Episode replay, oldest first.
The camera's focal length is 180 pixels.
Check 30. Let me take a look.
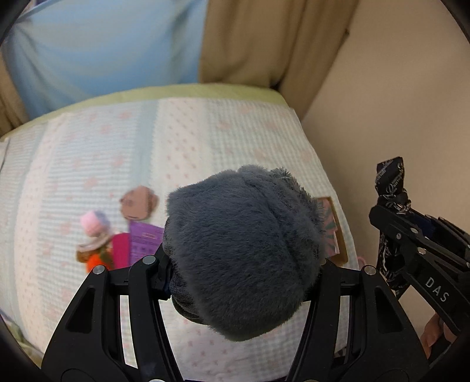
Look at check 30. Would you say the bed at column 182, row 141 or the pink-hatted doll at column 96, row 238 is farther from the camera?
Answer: bed
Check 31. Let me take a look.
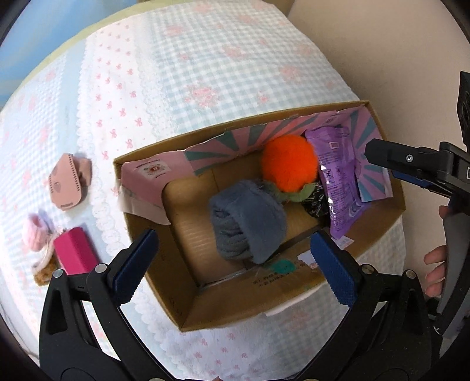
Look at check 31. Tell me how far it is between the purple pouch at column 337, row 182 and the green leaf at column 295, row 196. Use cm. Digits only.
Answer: 7.0
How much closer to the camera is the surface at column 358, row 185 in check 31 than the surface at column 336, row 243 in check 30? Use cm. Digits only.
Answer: 12.0
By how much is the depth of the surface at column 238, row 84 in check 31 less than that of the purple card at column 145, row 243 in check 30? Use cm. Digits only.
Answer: 8.3
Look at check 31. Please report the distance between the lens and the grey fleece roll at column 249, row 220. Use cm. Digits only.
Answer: 15.8
